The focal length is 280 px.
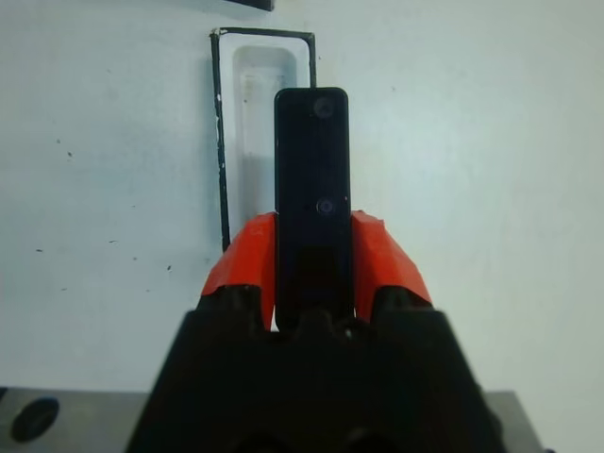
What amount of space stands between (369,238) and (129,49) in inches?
6.18

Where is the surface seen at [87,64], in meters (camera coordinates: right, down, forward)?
(-0.114, -0.092, 0.140)

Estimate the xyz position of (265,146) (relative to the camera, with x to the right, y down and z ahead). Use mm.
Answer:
(-25, -54, 155)

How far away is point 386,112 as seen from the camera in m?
0.167

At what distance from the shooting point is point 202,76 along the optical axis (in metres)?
0.150

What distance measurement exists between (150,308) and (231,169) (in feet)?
0.298

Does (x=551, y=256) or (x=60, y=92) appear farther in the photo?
(x=551, y=256)

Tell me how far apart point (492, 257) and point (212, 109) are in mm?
197

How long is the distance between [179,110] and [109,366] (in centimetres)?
14.6

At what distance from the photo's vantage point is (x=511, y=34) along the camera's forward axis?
0.576 ft

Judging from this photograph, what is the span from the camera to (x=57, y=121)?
14.1cm

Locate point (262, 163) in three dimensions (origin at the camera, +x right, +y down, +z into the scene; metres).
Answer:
(-0.027, -0.045, 0.155)

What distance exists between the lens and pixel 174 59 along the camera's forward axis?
0.481 ft

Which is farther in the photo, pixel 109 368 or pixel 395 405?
pixel 109 368

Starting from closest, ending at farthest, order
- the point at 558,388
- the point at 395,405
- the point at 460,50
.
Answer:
the point at 395,405, the point at 460,50, the point at 558,388

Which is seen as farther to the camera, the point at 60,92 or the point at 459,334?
the point at 459,334

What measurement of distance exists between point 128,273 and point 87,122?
0.081 m

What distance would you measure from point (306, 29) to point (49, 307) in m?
0.206

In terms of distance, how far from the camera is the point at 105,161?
14.6 centimetres

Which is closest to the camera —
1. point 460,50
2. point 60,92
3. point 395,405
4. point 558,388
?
point 395,405

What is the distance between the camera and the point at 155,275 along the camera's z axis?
0.512ft

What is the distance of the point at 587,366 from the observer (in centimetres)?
21.7

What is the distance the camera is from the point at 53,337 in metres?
0.151
